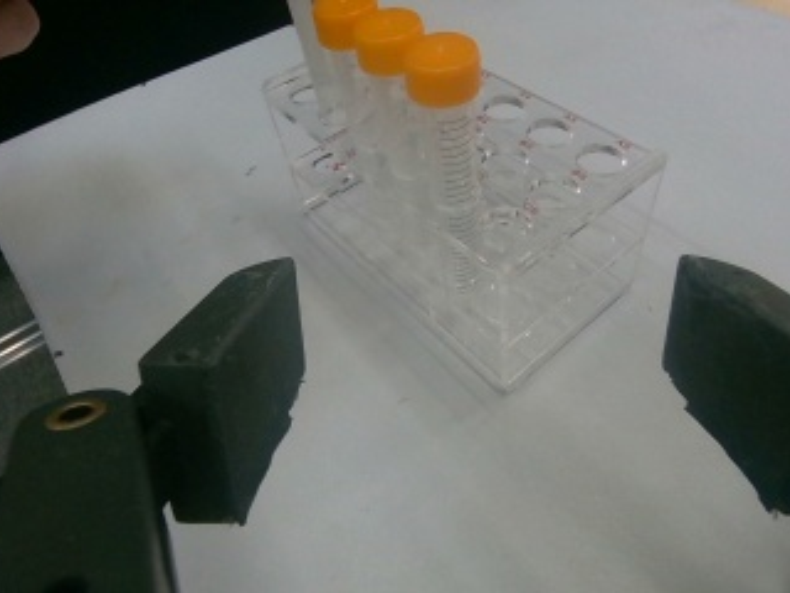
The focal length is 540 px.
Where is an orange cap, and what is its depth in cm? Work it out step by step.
Location: (386, 30)
Edge pixels: (356, 42), (415, 42)
Size in pixels = 415 - 356 = 59 px
True size ≈ 1.7 cm
Distance from the camera = focal length × true size / size in pixels = 540 × 1.7 / 59 = 15.6 cm
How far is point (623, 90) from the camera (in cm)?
34.1
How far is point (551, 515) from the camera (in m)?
0.18
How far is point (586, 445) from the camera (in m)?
0.20
